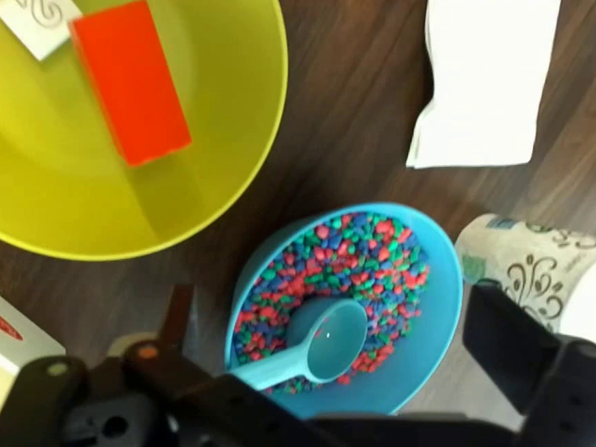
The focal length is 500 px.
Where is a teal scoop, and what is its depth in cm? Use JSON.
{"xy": [339, 342], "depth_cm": 35.5}
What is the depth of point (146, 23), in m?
0.191
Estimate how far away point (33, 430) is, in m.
0.089
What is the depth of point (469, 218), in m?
0.421
